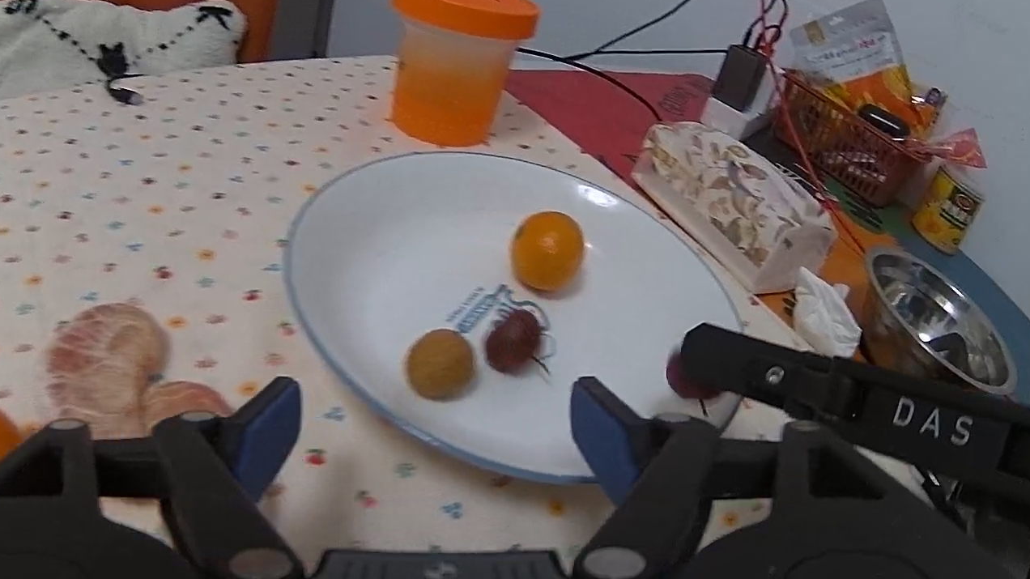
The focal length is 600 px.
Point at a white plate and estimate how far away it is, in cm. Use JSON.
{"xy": [397, 250], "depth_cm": 29.9}
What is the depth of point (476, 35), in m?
0.376
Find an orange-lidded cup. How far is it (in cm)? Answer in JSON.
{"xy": [465, 27], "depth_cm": 37.3}
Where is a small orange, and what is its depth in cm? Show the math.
Position in the image: (550, 240)
Edge pixels: (538, 291), (554, 211)
Size in pixels = sqrt((554 - 538)**2 + (291 - 211)**2) = 82 px
Physical size ~ 4.0 cm
Depth = focal length * physical size / size in pixels = 600 * 4.0 / 82 = 29.3 cm
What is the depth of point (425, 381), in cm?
22.5
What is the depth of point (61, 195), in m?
0.296
